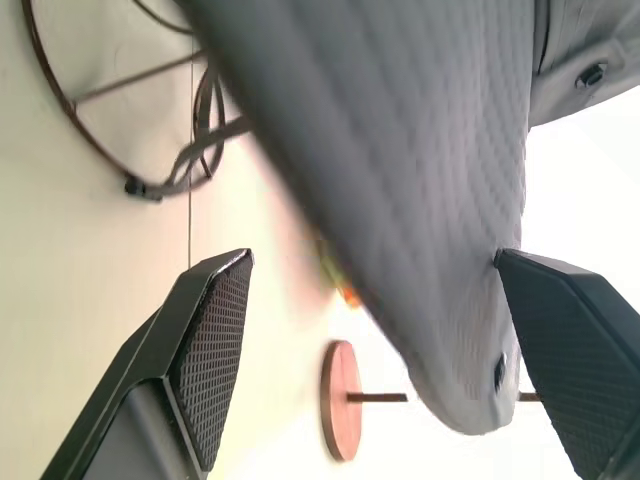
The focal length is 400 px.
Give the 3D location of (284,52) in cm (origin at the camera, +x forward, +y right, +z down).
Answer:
(5.0, -0.4, -2.4)

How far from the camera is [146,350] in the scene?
0.205 ft

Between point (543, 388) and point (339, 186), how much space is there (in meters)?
0.060

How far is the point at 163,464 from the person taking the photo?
61 mm

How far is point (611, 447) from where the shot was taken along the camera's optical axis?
64 millimetres

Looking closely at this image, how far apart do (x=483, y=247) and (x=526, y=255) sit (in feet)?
0.043

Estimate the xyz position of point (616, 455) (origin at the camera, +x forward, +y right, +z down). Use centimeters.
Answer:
(6.3, 4.9, 3.5)

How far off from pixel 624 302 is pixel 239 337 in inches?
3.02

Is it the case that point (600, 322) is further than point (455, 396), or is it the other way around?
point (455, 396)

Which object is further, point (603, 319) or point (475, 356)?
point (475, 356)

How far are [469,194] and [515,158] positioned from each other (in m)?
0.035

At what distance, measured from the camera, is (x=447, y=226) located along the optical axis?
3.44 inches

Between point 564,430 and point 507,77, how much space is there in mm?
89

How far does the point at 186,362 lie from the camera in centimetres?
6.2

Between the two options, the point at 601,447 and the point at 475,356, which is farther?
the point at 475,356

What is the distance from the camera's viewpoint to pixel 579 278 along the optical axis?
7.3 cm

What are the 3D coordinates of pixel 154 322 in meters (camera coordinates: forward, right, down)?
(0.067, -0.027, 0.014)

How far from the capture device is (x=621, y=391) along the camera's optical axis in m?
0.060

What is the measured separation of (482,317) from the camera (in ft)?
0.342

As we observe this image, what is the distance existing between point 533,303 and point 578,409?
2.3 cm

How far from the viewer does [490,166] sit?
10.2 cm
